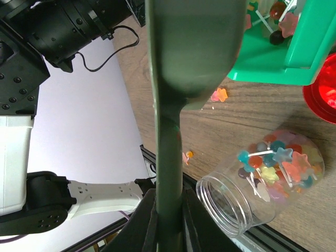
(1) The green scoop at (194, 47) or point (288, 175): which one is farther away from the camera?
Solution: point (288, 175)
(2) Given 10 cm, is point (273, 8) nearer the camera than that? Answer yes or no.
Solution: no
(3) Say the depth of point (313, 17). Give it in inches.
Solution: 5.5
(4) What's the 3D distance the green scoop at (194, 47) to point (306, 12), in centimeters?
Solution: 12.7
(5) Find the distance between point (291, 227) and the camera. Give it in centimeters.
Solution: 29.6
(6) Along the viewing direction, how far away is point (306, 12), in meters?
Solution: 0.140
